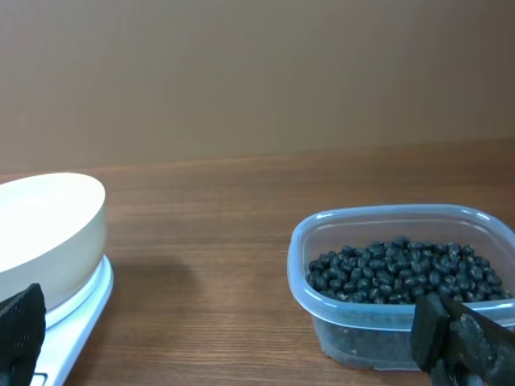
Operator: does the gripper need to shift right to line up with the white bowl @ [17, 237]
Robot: no
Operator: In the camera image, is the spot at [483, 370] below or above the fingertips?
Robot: below
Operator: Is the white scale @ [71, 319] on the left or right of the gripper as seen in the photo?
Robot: left
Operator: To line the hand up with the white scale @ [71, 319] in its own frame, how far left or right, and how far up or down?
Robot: left 0.137m; down 0.178m
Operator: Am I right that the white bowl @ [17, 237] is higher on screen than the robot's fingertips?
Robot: yes
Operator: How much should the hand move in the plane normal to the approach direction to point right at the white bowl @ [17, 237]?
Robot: left 0.224m; down 0.158m
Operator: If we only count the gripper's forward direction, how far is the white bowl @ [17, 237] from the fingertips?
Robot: 0.260m
